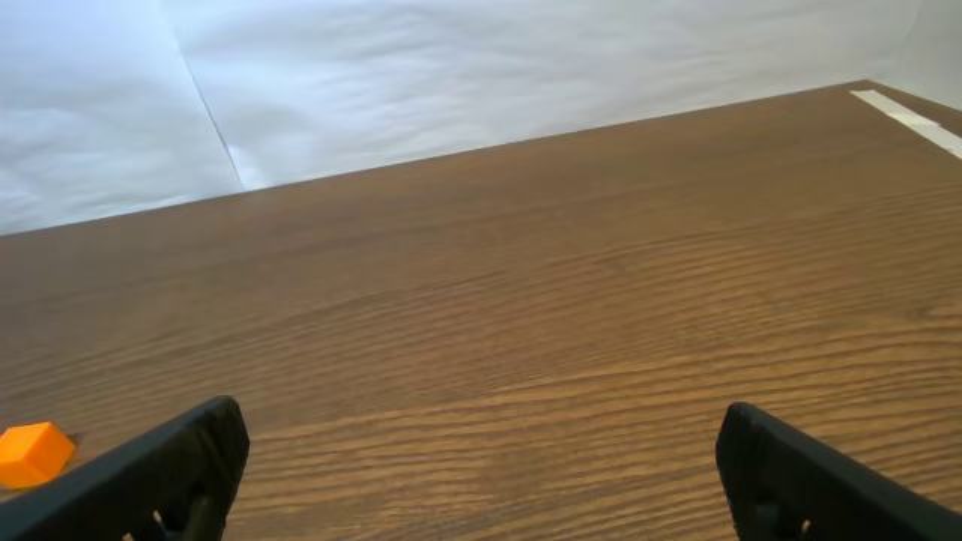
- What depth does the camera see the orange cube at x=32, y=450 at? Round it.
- 29 centimeters
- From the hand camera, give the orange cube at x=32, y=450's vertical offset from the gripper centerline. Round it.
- 16 centimeters down
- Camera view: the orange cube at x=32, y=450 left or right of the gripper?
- left
